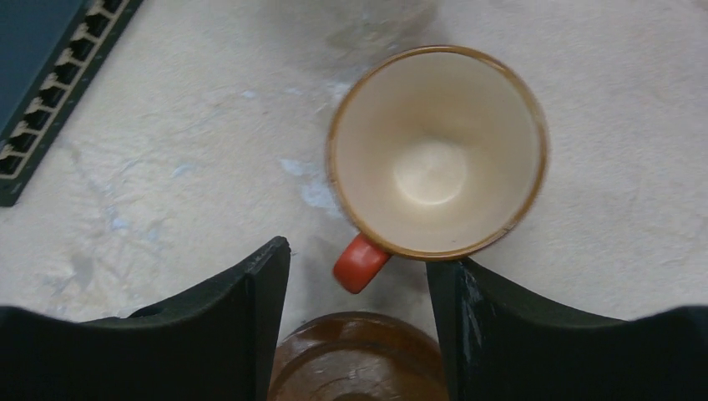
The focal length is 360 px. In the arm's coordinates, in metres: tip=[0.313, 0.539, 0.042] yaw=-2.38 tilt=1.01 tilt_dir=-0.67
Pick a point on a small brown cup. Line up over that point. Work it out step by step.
Small brown cup: pixel (436, 150)
Spot straight below the gripper: (356, 243)
Error right in the image: about 0.033 m
Error up in the image: about 0.028 m
Image right, in the arm's axes = (cos(yaw), sin(yaw)) = (cos(-2.38), sin(-2.38)) = (-0.724, -0.690)
Image up, in the arm's axes = (-sin(yaw), cos(yaw)) = (0.690, -0.724)
Move = error right * image right + error up * image up = 0.033 * (-0.724, -0.690) + 0.028 * (0.690, -0.724) = (-0.005, -0.043) m
Target = tip + move = (0.313, 0.539) + (-0.005, -0.043) = (0.308, 0.496) m
Distance to move = sqrt((-0.005)^2 + (-0.043)^2) = 0.043 m
Lined up already (within 0.02 m)? 0.043 >= 0.02, so no
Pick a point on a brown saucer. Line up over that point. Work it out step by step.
Brown saucer: pixel (360, 363)
Spot straight below the gripper: (356, 243)
Error right in the image: about -0.002 m
Error up in the image: about -0.052 m
Image right, in the arm's axes = (cos(yaw), sin(yaw)) = (cos(-2.38), sin(-2.38)) = (-0.724, -0.690)
Image up, in the arm's axes = (-sin(yaw), cos(yaw)) = (0.690, -0.724)
Move = error right * image right + error up * image up = -0.002 * (-0.724, -0.690) + (-0.052) * (0.690, -0.724) = (-0.034, 0.039) m
Target = tip + move = (0.313, 0.539) + (-0.034, 0.039) = (0.279, 0.578) m
Distance to move = sqrt((-0.034)^2 + 0.039^2) = 0.052 m
Lined up already (within 0.02 m)? 0.052 >= 0.02, so no
